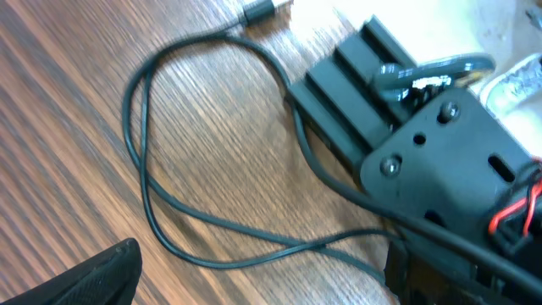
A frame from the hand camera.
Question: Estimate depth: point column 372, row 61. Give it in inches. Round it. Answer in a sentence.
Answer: Point column 372, row 61 appears at a camera distance of 6 in.

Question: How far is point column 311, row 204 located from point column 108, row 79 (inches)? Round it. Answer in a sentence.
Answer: The 3D distance between point column 311, row 204 and point column 108, row 79 comes to 5 in.

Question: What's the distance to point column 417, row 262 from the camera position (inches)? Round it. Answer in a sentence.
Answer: Point column 417, row 262 has a depth from the camera of 3 in.

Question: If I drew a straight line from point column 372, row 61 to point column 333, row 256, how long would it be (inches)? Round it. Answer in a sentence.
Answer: The real-world distance between point column 372, row 61 and point column 333, row 256 is approximately 4 in.

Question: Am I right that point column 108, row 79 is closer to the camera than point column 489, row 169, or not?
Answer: No.

